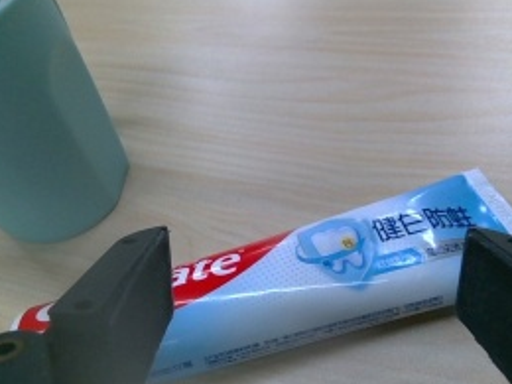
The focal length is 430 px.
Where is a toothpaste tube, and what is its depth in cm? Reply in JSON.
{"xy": [357, 270], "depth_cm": 14.7}
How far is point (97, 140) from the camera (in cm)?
19.2
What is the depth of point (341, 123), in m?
0.23
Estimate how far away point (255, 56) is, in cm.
27.4
